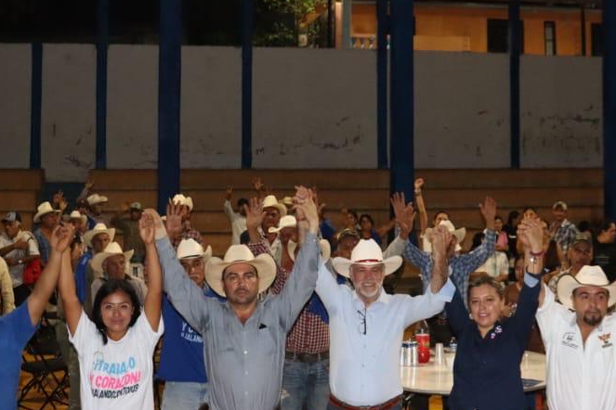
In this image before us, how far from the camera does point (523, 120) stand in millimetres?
23438

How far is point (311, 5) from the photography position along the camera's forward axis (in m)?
24.0

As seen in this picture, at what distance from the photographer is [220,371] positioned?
477cm

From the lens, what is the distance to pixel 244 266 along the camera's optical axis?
4.81 metres

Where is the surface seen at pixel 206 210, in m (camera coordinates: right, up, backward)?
(-1.93, -0.09, -20.04)

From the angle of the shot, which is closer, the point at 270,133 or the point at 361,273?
the point at 361,273

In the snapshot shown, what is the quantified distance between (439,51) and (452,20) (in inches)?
164

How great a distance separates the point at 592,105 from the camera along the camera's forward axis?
23.8 metres

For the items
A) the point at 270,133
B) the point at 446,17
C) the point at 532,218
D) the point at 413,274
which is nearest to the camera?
the point at 532,218

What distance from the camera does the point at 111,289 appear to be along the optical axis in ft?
15.4

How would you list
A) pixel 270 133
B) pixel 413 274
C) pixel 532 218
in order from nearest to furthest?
1. pixel 532 218
2. pixel 413 274
3. pixel 270 133

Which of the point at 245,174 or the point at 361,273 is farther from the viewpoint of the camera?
the point at 245,174

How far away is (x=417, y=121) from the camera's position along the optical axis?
900 inches

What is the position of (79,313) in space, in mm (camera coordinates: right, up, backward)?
(-1014, -478, -4730)

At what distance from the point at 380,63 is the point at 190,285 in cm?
1770

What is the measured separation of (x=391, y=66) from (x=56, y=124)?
26.5 feet

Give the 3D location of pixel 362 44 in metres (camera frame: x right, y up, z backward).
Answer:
(1.41, 4.14, -26.49)

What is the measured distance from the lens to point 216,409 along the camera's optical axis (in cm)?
479

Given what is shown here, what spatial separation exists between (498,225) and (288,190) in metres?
6.80

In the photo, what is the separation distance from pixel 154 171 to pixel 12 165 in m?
3.09

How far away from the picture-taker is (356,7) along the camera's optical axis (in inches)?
1072

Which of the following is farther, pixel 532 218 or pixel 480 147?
pixel 480 147

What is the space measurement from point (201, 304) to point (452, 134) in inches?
738
